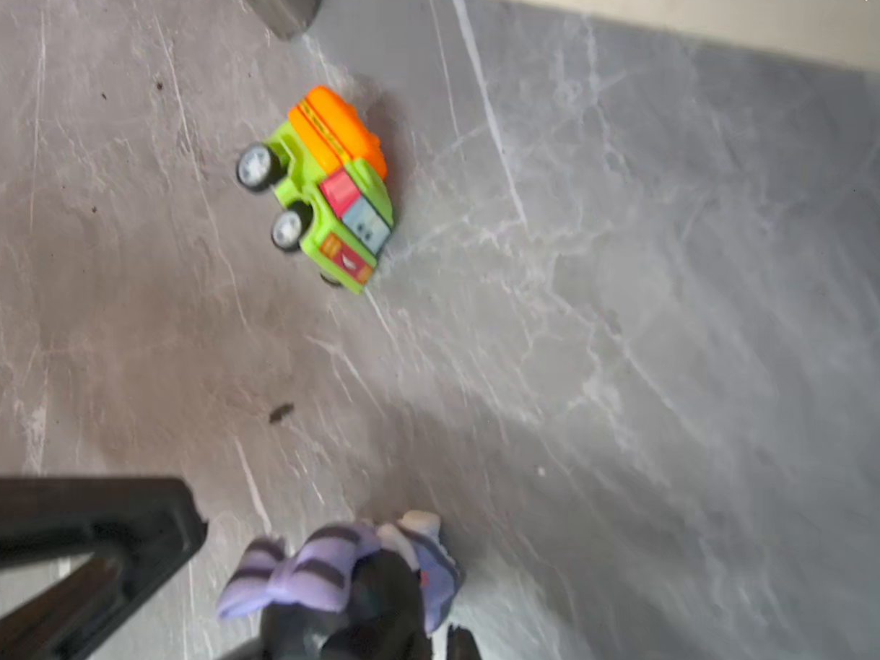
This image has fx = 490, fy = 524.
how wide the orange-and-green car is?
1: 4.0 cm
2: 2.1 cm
1
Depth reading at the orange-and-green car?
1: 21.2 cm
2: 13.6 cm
2
